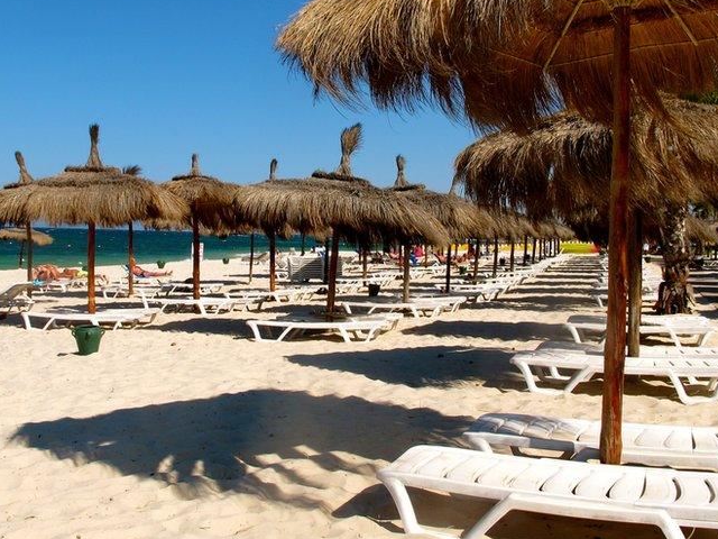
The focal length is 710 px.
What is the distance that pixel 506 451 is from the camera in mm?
4330

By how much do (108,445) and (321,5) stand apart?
2.89 meters

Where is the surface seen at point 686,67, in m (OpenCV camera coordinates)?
(1.80, -1.12, 4.13)

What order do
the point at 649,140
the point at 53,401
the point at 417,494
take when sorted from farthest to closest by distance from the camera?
the point at 649,140
the point at 53,401
the point at 417,494

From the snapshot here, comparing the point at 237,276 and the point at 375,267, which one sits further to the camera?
the point at 375,267

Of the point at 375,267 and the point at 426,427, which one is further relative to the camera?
the point at 375,267

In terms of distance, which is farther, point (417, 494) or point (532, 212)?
point (532, 212)

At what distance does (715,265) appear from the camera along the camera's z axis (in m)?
31.0

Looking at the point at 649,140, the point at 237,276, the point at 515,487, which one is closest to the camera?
the point at 515,487

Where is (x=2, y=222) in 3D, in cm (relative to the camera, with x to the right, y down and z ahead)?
(-625, -81, 1203)

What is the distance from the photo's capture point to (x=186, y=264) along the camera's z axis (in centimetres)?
3674

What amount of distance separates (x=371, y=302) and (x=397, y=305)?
0.60 metres

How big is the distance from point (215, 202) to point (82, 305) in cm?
302

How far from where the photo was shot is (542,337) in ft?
29.5

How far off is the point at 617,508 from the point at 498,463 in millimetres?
558

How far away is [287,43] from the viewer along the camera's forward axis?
2785 millimetres

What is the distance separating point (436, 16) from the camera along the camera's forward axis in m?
2.61

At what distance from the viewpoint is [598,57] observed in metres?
4.00

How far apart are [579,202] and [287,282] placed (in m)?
11.7

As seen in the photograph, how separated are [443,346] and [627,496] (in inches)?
219

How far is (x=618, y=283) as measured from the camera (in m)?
3.04

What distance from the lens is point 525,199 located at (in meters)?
7.62

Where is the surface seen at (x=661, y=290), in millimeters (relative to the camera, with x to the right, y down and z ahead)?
(4434, 301, 11016)
